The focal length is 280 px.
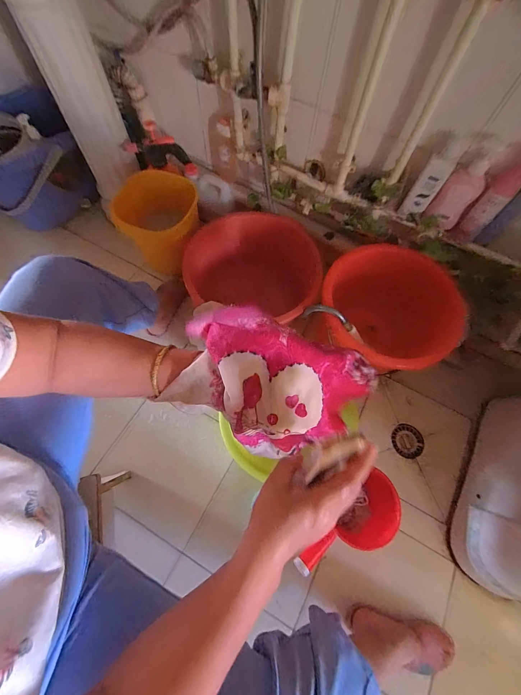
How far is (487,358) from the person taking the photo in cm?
86.1

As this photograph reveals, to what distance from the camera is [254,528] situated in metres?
0.259

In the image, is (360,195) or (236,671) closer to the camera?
(236,671)

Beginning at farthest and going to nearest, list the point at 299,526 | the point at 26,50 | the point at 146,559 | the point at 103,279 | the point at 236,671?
the point at 26,50 > the point at 146,559 > the point at 103,279 > the point at 236,671 > the point at 299,526

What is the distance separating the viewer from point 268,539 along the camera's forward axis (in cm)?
24.7

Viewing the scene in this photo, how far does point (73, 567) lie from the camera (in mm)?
366

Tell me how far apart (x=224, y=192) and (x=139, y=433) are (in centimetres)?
75.8

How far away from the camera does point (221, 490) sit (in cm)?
71.1

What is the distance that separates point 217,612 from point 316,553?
44.7 cm

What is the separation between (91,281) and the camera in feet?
1.647

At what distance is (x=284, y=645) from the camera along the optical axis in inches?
17.48

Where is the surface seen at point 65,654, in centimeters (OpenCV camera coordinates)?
(-23.0, 36.3, 32.8)

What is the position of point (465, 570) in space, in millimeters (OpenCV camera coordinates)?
(491, 534, 662)

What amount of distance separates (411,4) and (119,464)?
1.074 metres

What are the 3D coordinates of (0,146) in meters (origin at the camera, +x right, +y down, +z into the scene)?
(-0.783, -0.604, 0.834)

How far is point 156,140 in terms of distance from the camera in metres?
0.769

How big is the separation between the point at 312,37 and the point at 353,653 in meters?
1.129

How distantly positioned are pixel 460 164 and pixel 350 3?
0.347m

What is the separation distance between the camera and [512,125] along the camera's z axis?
0.503m

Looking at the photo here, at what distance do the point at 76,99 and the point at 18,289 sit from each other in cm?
64.6

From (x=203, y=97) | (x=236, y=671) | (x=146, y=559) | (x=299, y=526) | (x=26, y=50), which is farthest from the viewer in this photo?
(x=26, y=50)

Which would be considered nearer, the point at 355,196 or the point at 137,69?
the point at 355,196

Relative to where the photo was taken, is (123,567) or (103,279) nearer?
(123,567)
